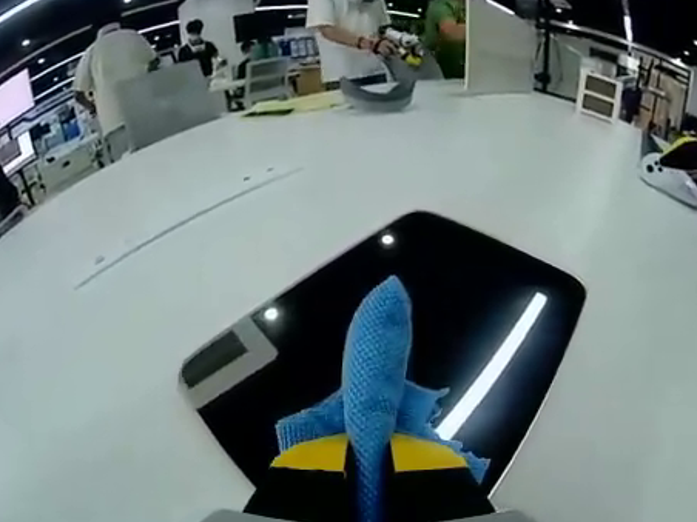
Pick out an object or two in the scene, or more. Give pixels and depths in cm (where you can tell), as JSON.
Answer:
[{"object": "white table", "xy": [80, 378]}, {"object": "blue cleaning cloth", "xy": [377, 362], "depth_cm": 11.2}, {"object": "mirror", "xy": [466, 301]}]

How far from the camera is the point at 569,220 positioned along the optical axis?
0.871 ft

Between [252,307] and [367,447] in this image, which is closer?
[367,447]

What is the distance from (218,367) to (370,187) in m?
0.237

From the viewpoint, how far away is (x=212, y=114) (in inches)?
53.99

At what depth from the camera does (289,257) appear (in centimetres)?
24.2

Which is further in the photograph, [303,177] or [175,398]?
[303,177]

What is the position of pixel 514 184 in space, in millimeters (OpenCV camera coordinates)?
(187, -92, 332)

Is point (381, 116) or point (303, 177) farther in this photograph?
point (381, 116)

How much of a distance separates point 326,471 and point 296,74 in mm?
4777

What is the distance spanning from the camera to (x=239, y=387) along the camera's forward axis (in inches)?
5.86

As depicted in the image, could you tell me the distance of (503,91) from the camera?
1051mm

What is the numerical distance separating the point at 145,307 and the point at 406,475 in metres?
0.219

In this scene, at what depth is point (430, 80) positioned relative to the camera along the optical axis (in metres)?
1.278

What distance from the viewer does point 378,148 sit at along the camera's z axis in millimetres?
439

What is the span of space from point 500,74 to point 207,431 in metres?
1.330

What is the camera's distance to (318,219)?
28.4 cm

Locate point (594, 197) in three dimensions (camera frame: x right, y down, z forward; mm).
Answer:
(298, -86, 311)
